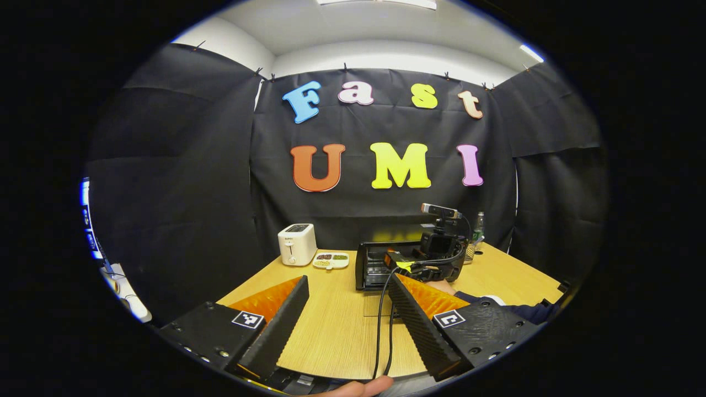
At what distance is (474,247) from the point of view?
21.14 inches

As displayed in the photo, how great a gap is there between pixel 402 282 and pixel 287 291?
3.59 inches

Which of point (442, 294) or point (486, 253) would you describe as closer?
point (442, 294)

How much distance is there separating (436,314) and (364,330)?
1.116 feet

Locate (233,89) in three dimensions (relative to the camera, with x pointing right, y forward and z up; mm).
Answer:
(-683, 637, 756)

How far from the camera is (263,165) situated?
0.90 meters

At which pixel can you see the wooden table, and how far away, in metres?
(336,331), 0.292 metres

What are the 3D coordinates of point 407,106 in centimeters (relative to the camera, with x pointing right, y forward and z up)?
(34.3, 87.5, 66.4)

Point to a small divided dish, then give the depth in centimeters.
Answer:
(331,260), 66.8 centimeters

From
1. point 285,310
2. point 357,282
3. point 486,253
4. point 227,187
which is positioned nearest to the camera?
point 285,310

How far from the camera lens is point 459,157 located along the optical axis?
85.8 cm

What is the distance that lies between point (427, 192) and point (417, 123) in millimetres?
462

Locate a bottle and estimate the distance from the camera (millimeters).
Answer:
(477, 225), 660 millimeters

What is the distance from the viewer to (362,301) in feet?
1.35

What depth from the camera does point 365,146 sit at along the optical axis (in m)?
0.90

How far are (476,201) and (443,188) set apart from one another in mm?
248

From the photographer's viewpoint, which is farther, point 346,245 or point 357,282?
point 346,245

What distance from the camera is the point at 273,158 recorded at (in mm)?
900

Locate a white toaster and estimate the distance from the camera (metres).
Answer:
(297, 243), 0.621 metres

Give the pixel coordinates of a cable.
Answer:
[379, 325]

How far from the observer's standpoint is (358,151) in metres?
0.90

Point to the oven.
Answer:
(375, 259)

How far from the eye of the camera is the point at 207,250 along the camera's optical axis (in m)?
0.60
